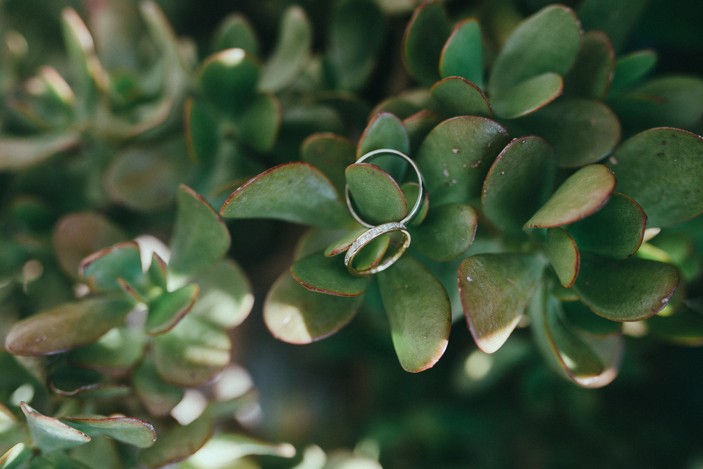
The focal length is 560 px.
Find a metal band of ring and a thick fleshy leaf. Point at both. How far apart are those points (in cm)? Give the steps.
Metal band of ring: pixel (419, 183), depth ≈ 14.9 cm
Thick fleshy leaf: pixel (289, 197), depth ≈ 14.8 cm
Difference across the image ≈ 3.5 cm
Depth difference = 14.9 − 14.8 = 0.1 cm
Distance = √(difference across the image² + depth difference²) = √(3.5² + 0.1²) = 3.5 cm
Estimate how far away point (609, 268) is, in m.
0.144
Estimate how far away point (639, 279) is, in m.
0.137
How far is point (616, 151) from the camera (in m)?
0.152
